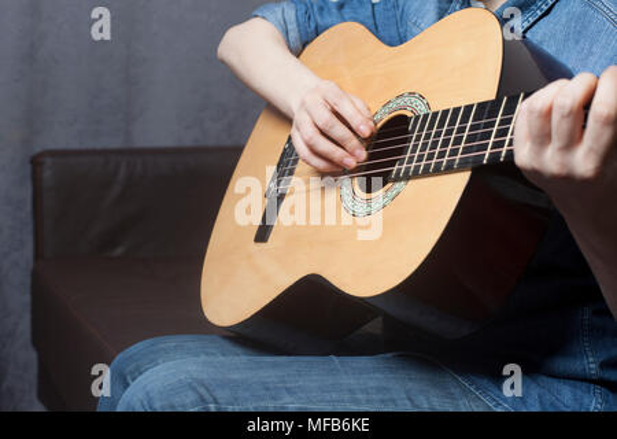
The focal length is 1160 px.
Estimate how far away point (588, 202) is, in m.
1.08
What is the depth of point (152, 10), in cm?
218.9
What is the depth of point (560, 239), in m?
1.19
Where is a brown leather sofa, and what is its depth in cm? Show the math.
Pixel: (117, 254)
Edges: (45, 405), (169, 150)
Apparent size = sqrt((169 - 45)^2 + (405 - 150)^2) = 284 px
Real size ≈ 49.2 cm
Depth = focal length * real size / apparent size = 1160 * 49.2 / 284 = 201.0 cm
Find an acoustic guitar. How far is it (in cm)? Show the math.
Pixel: (391, 203)
Edges: (240, 332), (539, 50)
Apparent size = sqrt((539 - 240)^2 + (332 - 50)^2) = 411 px
Real size ≈ 43.5 cm
Depth = focal length * real size / apparent size = 1160 * 43.5 / 411 = 122.8 cm
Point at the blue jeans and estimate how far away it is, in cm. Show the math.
Pixel: (277, 379)
Edges: (113, 373), (488, 406)
Apparent size = sqrt((488 - 113)^2 + (406 - 373)^2) = 376 px
Real size ≈ 38.8 cm
Depth = focal length * real size / apparent size = 1160 * 38.8 / 376 = 119.7 cm
